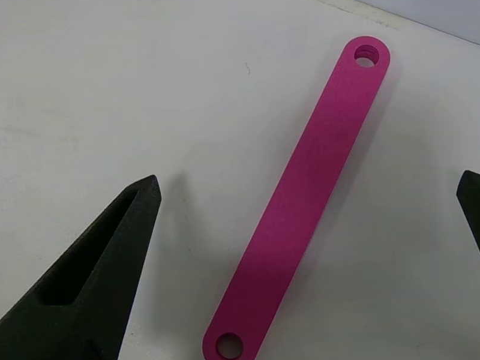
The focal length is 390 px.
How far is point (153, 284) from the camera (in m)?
0.136
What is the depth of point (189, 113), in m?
0.150
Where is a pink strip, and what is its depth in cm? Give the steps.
Pixel: (250, 302)
Opposite edges: (273, 194), (320, 216)
Size in the image = √((320 − 273)² + (216 − 194)²) = 52 px
Real size ≈ 1.8 cm
Distance from the camera = focal length × real size / size in the image = 390 × 1.8 / 52 = 13.5 cm
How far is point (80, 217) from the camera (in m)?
0.142
